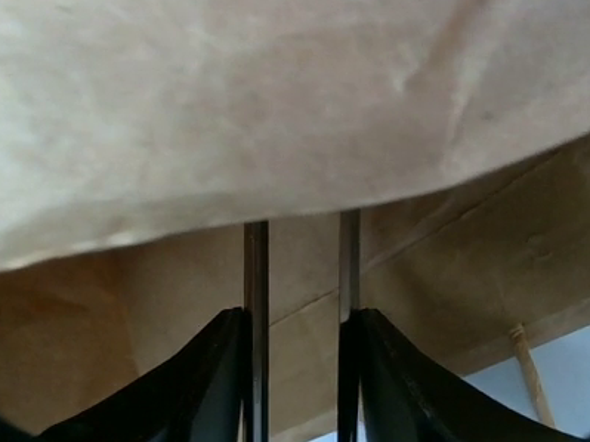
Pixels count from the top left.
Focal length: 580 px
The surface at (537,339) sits 179 mm from the camera.
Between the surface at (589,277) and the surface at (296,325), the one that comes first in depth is the surface at (589,277).
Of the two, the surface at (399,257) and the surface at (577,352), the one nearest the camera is the surface at (577,352).
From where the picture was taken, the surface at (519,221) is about 182 mm away.
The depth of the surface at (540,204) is 178 mm.
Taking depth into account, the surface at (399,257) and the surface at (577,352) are 65 mm apart.
